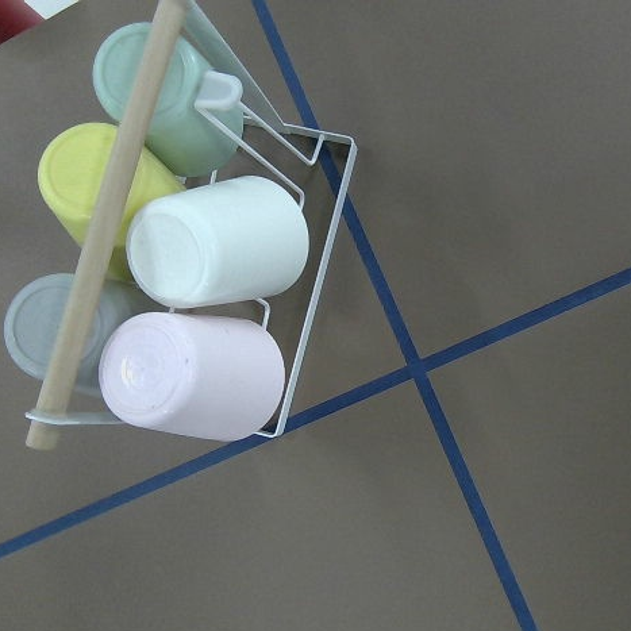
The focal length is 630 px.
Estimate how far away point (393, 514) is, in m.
0.441
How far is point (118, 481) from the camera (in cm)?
47.7
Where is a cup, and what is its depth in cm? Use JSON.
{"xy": [202, 377], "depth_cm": 30.9}
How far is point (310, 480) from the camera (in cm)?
45.3
